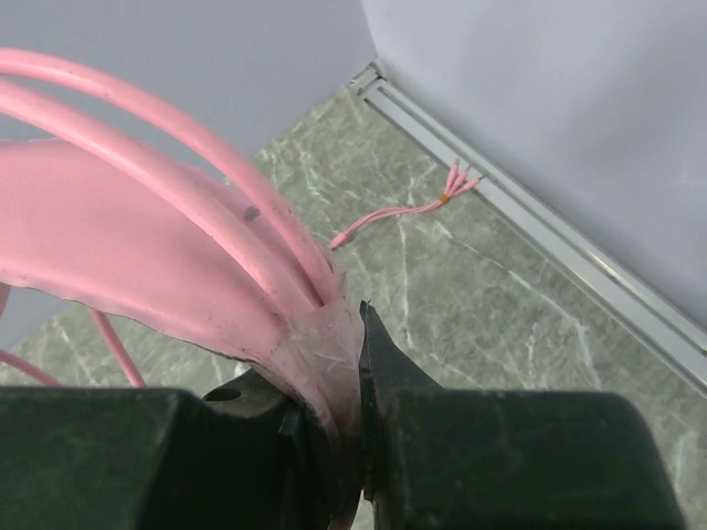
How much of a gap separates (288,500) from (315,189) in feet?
1.86

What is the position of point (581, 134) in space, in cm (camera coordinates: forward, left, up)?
(42.3, -21.6, 12.6)

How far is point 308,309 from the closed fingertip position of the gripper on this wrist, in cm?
6.4

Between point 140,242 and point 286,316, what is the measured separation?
0.03 m

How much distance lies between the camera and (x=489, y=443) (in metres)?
0.03

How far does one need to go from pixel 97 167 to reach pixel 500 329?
1.499ft

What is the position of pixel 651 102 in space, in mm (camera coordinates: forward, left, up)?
(332, -224, 124)

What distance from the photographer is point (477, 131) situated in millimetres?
584

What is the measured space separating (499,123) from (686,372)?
33.4 cm

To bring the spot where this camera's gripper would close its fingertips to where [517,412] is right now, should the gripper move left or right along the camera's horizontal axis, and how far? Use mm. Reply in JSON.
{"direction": "right", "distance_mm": 17}

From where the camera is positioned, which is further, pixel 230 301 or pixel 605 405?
pixel 230 301

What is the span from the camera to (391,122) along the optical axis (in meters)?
0.63

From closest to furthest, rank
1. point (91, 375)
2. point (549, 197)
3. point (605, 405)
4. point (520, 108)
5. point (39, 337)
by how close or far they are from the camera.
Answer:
point (605, 405) → point (520, 108) → point (549, 197) → point (91, 375) → point (39, 337)

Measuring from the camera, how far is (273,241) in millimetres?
91

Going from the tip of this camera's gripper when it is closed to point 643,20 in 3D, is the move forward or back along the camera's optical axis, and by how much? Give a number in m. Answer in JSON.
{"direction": "forward", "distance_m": 0.144}

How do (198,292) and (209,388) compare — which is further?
(209,388)

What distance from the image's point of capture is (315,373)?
84 mm

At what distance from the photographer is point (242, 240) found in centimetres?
8.0

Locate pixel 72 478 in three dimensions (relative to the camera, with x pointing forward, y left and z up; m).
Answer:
(0.030, 0.020, -0.015)

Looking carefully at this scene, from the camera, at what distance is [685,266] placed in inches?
16.86

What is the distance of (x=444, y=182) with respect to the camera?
56.8 centimetres

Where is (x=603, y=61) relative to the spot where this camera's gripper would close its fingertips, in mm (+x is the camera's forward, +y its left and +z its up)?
(194, -199, 179)

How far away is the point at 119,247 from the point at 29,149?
32 millimetres

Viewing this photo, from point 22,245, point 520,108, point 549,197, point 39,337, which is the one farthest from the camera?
point 39,337

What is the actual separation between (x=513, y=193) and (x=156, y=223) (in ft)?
1.73

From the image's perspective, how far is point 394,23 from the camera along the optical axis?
57.4 cm

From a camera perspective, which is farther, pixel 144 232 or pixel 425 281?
pixel 425 281
